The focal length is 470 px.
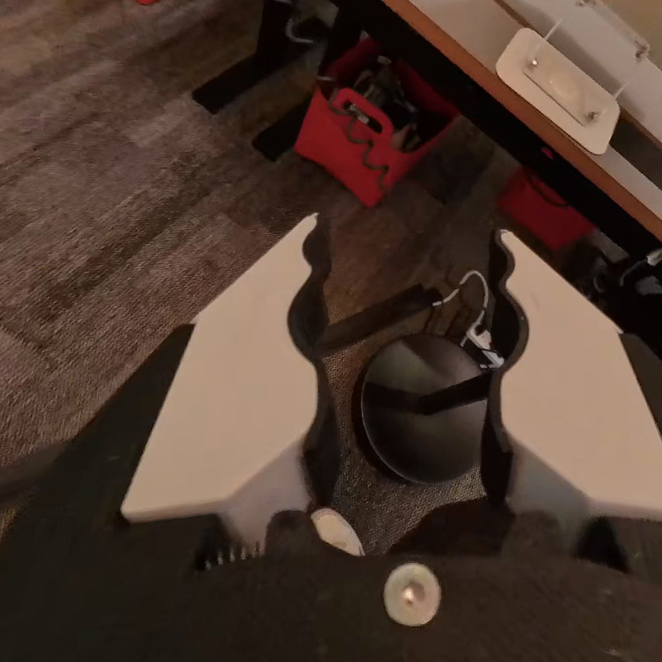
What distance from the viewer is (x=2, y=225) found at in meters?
1.15

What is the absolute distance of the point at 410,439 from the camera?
3.791 ft

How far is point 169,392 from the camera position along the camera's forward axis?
8.7 cm

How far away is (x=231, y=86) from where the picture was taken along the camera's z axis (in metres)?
1.37

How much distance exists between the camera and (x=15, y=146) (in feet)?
3.94

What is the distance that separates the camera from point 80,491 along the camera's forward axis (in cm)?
7.5

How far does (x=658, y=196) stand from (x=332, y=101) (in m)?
0.79

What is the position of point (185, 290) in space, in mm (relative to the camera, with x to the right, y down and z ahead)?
(-328, -109, 1203)

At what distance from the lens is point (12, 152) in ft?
3.92

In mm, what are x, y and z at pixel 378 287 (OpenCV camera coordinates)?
(146, -133, 1337)

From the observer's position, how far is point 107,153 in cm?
125.0

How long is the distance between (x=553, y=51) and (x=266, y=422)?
2.906ft

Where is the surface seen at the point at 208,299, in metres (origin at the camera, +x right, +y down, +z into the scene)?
(-0.279, -0.088, 1.213)

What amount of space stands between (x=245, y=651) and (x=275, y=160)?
1.42 metres

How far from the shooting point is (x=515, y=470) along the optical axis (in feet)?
0.23
